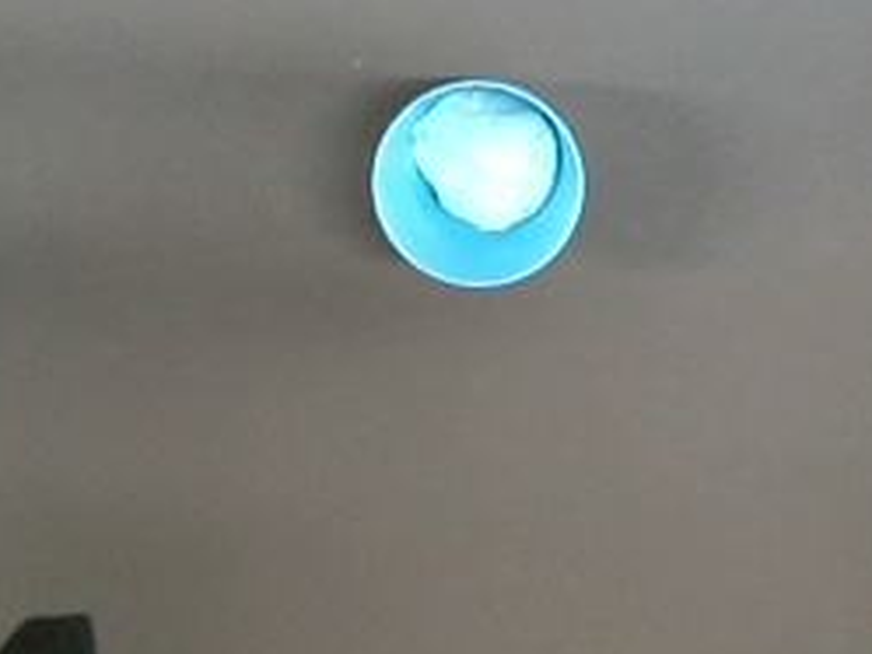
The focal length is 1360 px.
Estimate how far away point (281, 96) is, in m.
0.566
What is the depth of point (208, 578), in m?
0.604
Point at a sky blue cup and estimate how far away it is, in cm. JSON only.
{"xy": [450, 250], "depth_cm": 53.1}
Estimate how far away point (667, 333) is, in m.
0.587
